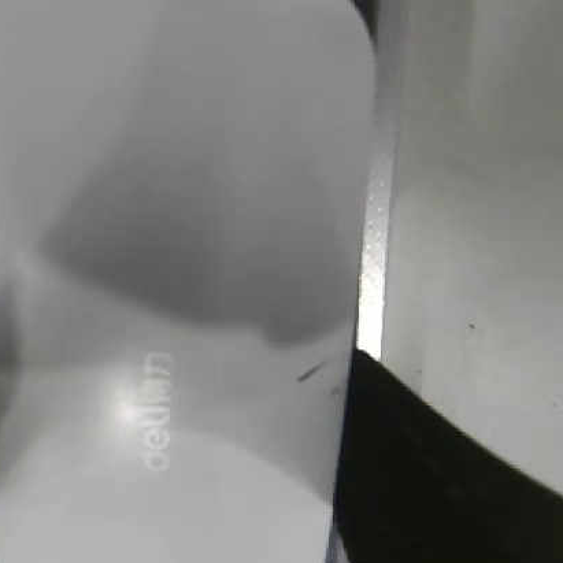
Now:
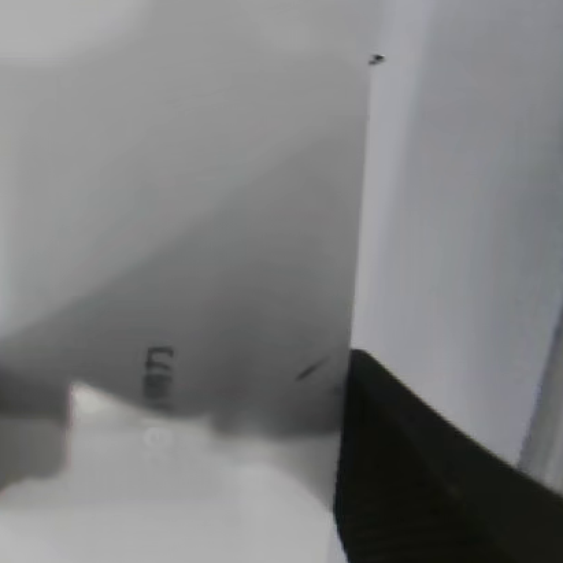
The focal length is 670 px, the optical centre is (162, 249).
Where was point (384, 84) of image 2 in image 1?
out of view
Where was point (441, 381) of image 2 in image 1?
out of view
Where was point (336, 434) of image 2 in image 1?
moved
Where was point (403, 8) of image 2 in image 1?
out of view
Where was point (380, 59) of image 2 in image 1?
out of view
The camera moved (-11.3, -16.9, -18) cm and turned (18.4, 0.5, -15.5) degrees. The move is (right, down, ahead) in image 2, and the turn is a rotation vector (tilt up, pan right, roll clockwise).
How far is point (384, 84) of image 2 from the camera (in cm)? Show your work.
In image 1: out of view, so can't triangulate
Depth: about 28.0 cm
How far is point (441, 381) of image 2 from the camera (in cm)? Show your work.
In image 1: out of view, so can't triangulate
Depth: about 28.8 cm
